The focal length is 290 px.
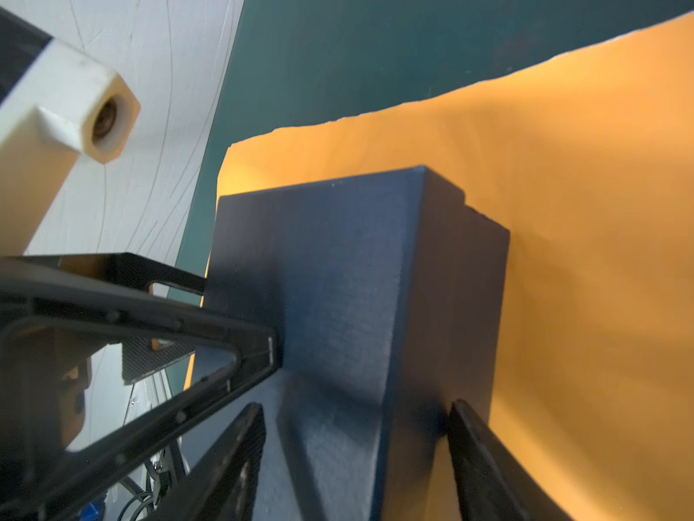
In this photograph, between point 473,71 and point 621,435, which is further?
point 473,71

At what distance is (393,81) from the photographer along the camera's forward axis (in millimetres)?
187

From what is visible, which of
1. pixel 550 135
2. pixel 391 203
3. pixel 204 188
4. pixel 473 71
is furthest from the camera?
pixel 204 188

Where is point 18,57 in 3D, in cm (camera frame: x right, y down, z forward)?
(-8.8, -5.0, 7.6)

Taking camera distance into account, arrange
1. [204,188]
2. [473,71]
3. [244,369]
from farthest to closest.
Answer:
[204,188] > [473,71] > [244,369]

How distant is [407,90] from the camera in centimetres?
17.8

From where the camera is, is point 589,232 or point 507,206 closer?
point 589,232

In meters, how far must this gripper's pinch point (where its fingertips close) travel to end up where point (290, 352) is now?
0.029

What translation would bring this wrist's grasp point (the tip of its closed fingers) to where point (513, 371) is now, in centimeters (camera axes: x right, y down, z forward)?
(6.9, -0.6, 2.7)

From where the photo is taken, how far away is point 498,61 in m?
0.141

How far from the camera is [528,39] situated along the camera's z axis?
133 mm

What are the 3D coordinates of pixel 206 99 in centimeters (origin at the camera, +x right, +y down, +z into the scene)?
(-20.8, -22.3, 42.7)

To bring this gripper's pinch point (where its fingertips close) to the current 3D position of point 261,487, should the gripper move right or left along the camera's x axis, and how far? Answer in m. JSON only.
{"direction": "left", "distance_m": 0.030}

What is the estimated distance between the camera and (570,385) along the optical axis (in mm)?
109

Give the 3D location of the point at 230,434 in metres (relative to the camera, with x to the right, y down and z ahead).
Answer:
(-0.032, 0.045, 0.082)

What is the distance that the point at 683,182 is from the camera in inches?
3.74

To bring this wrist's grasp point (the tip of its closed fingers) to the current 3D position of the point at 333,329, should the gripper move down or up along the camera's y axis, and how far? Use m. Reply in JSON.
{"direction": "up", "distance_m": 0.030}

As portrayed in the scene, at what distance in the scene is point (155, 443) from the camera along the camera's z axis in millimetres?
87

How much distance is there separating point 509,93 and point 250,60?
0.344m

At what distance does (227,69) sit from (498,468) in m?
0.515

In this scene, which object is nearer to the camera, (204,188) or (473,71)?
(473,71)

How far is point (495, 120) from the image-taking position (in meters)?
0.140

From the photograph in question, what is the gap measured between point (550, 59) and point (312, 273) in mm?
134

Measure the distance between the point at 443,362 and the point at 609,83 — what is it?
0.388ft

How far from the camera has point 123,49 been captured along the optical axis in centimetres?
35.8

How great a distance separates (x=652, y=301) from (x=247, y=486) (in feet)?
0.462

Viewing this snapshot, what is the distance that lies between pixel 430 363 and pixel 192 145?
19.14 inches
